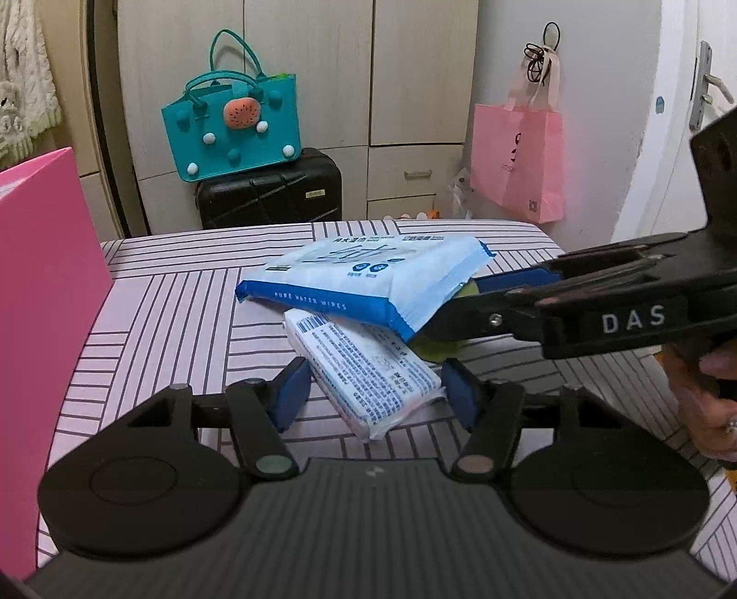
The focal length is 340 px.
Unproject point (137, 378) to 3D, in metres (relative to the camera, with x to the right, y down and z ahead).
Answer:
(-0.129, 0.052, 0.152)

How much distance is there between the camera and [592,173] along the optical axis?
607 mm

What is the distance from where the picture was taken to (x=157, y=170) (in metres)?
0.798

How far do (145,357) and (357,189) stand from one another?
0.979m

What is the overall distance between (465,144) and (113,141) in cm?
118.3

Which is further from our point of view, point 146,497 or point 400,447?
point 400,447

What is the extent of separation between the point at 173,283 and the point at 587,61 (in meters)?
0.845

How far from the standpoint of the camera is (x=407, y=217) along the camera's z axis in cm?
118.0

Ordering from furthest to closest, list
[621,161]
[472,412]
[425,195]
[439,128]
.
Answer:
[425,195] > [439,128] > [621,161] > [472,412]

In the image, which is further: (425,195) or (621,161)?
(425,195)

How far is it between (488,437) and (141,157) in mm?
1034

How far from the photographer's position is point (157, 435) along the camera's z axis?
60 mm

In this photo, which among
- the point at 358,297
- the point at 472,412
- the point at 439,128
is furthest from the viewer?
the point at 439,128

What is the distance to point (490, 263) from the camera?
10.21 inches

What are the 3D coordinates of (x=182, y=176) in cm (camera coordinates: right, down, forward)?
(-43.9, -24.9, 68.4)

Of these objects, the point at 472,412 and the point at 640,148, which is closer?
the point at 472,412

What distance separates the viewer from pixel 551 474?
5.1 cm

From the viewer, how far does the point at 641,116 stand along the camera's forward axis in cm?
44.2

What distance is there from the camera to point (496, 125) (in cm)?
79.5

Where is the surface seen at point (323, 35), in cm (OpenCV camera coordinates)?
(-13.1, -66.8, 74.3)

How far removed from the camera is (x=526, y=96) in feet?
2.339

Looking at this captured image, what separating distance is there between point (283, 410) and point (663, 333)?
12.2 centimetres

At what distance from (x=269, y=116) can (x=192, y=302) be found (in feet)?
2.019
